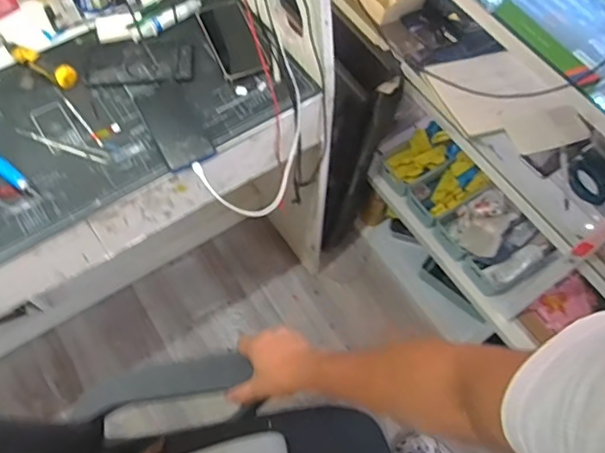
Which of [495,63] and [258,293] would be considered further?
[258,293]

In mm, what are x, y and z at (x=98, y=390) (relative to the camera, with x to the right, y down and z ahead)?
(-269, 217, 702)

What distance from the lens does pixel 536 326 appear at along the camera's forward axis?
111.9cm

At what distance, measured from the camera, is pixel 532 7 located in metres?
0.783

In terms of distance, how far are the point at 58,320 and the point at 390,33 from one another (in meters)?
1.095

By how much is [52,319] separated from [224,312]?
44.1 cm

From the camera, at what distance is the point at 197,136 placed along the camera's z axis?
79.3cm

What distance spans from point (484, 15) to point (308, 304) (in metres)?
0.895

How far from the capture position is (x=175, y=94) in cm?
83.0

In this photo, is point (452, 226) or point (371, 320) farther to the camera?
point (371, 320)

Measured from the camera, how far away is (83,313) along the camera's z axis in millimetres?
1419

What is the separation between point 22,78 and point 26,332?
76.6 cm

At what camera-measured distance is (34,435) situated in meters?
0.648

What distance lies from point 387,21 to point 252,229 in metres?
0.714

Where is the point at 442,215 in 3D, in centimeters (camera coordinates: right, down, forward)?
(32.0, -2.5, 121.3)

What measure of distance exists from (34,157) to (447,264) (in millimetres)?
868

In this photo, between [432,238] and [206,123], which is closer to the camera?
[206,123]

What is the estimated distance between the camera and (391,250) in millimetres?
1496

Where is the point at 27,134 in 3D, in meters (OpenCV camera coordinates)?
(-0.408, -0.136, 0.787)

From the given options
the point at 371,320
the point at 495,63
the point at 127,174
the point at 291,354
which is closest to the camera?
the point at 291,354

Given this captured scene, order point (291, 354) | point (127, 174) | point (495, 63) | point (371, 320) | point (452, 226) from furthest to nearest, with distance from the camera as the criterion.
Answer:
point (371, 320), point (452, 226), point (495, 63), point (127, 174), point (291, 354)

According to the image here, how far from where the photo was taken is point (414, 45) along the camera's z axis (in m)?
1.173

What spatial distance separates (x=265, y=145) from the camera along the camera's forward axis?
87.1cm
